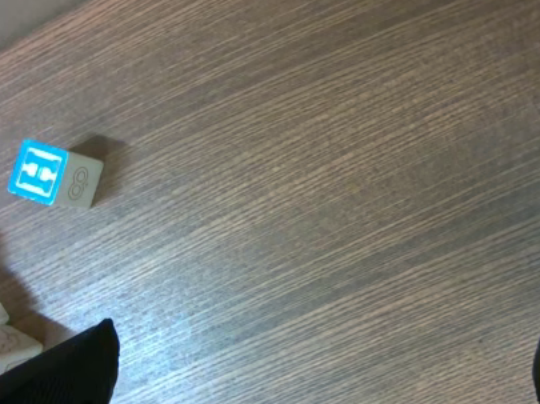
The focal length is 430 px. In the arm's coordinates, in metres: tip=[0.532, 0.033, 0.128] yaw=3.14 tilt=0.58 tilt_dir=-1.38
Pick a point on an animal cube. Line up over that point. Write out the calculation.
Animal cube: pixel (56, 175)
Spot straight below the gripper: (359, 292)
Offset right in the image ≈ -0.160 m
Offset up in the image ≈ 0.061 m
Image right, in the arm's axes = (cos(yaw), sin(yaw)) = (cos(3.14), sin(3.14)) = (-1.000, 0.002)
Image up, in the arm's axes = (-sin(yaw), cos(yaw)) = (-0.002, -1.000)
Move = offset right × image right + offset up × image up = -0.160 × (-1.000, 0.002) + 0.061 × (-0.002, -1.000) = (0.160, -0.061) m
New position = tip + move = (0.532, 0.033) + (0.160, -0.061) = (0.692, -0.028) m
Length of the move = √(0.160² + (-0.061)²) = 0.171 m
Lined up to begin with (within 0.02 m)? 0.171 ≥ 0.02, so no
